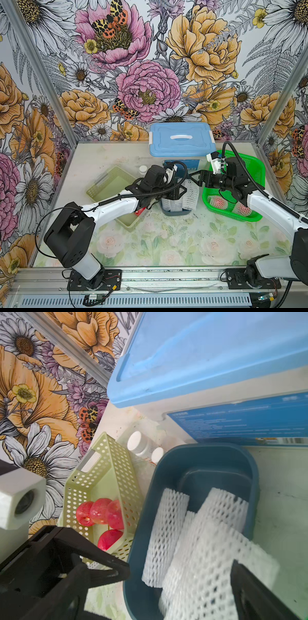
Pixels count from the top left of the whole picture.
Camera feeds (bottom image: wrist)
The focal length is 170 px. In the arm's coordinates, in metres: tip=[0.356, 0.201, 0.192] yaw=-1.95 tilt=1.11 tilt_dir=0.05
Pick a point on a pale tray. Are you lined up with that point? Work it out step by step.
Pale tray: pixel (102, 452)
Going straight down, the gripper lands at: (224, 571)
Gap right in the picture ~ -0.317 m
Gap up in the picture ~ 0.272 m
Picture right, in the arm's axes = (cos(yaw), sin(yaw)) = (cos(-1.95), sin(-1.95)) = (-0.370, -0.929)
Picture up, in the arm's axes = (-sin(yaw), cos(yaw)) = (0.929, -0.370)
Move = gap right * picture right + gap up * picture up = -0.317 * (-0.370, -0.929) + 0.272 * (0.929, -0.370) = (0.370, 0.194) m
Goal = tip + move = (0.356, 0.201) + (0.370, 0.194) = (0.726, 0.395) m
Length of the move = sqrt(0.370**2 + 0.194**2) = 0.418 m
Lined up (within 0.02 m)? 0.418 >= 0.02, so no
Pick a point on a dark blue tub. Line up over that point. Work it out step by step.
Dark blue tub: pixel (211, 462)
Going straight down, the gripper lands at: (224, 571)
Gap right in the picture ~ -0.025 m
Gap up in the picture ~ 0.152 m
Picture right, in the arm's axes = (cos(yaw), sin(yaw)) = (cos(-1.95), sin(-1.95)) = (-0.370, -0.929)
Picture up, in the arm's axes = (-sin(yaw), cos(yaw)) = (0.929, -0.370)
Move = gap right * picture right + gap up * picture up = -0.025 * (-0.370, -0.929) + 0.152 * (0.929, -0.370) = (0.150, -0.033) m
Goal = tip + move = (0.356, 0.201) + (0.150, -0.033) = (0.506, 0.168) m
Length of the move = sqrt(0.150**2 + (-0.033)**2) = 0.154 m
Lined up before moving (within 0.02 m)? 0.154 >= 0.02, so no
